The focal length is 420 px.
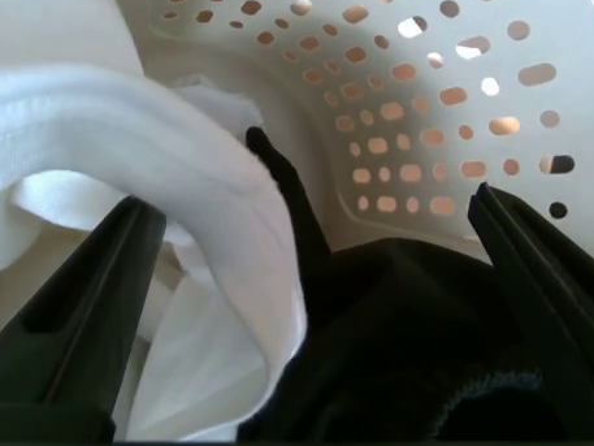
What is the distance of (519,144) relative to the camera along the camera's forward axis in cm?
33.6

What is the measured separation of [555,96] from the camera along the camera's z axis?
1.027 ft

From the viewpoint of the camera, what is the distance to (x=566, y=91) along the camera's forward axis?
0.31 m

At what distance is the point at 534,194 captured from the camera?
0.34 meters

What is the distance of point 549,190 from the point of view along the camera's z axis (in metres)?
0.33

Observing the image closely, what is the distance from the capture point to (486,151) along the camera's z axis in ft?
1.14

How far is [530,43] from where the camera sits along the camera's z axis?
0.993 feet

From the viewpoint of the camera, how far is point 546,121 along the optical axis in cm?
32.3

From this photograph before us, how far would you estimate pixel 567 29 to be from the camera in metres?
0.29
